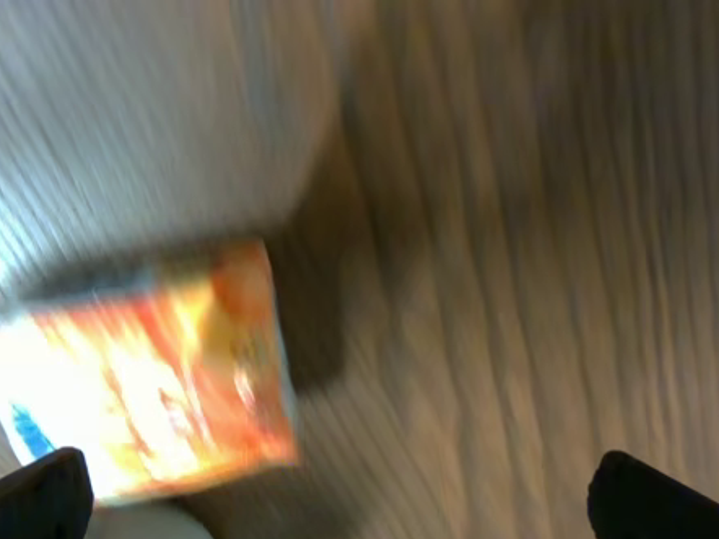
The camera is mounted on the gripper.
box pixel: column 139, row 391
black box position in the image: not found
